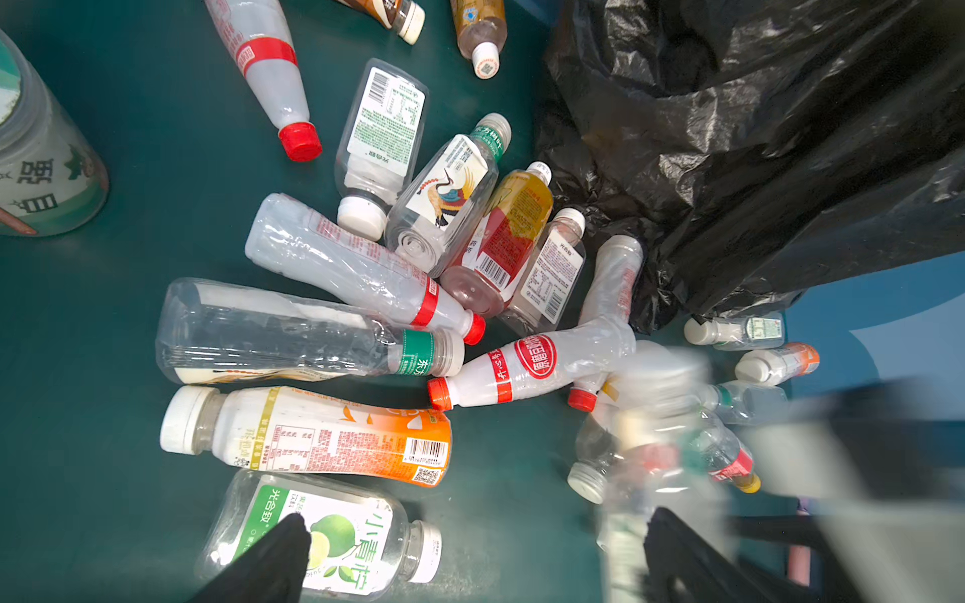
The white red-capped bottle at pixel (x=531, y=367) is fixed in place; which horizontal direction should the labelled bottle at pixel (x=296, y=243) be shifted to reach it? right
In the image, should the labelled bottle at pixel (x=296, y=243) move up or down to reach the white red-capped bottle at pixel (x=531, y=367)? down
Is the labelled bottle at pixel (x=296, y=243) more than 3 cm wide from edge to edge? Yes or no? Yes
